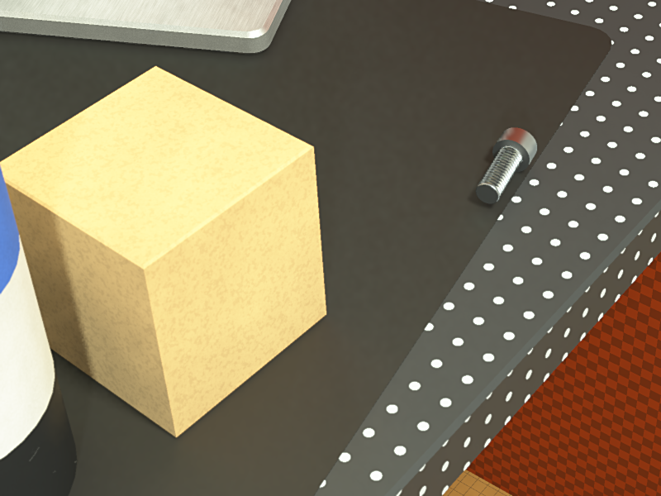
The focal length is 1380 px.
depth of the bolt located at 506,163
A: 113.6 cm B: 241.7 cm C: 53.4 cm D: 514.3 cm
C
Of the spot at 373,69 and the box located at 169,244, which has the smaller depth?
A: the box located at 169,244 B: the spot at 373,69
A
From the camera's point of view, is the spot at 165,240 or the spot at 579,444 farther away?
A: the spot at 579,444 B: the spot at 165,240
A
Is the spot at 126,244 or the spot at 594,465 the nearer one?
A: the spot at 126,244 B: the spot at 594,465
A
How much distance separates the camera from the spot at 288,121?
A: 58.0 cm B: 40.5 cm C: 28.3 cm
A
